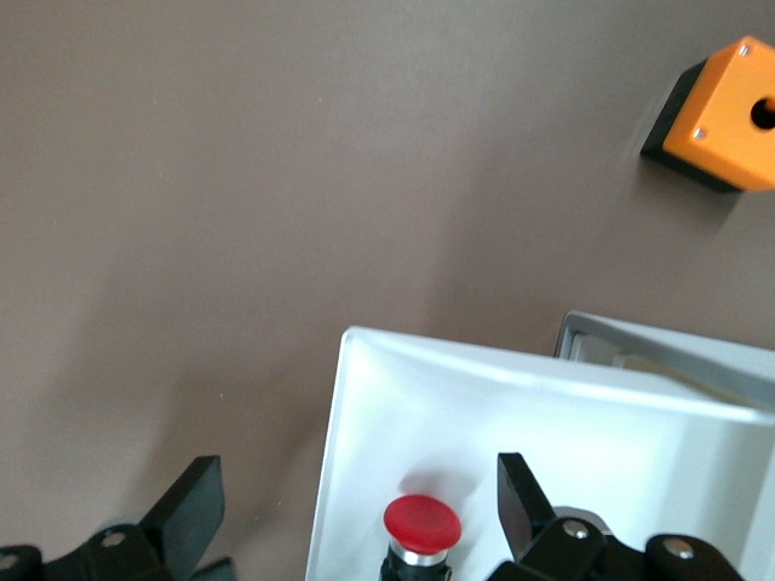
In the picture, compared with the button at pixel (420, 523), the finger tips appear higher.
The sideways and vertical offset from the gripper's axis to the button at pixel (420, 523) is 26mm to the right and 61mm down.
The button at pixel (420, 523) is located 88mm from the end effector's fingertips.
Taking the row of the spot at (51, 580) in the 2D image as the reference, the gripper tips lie above it.
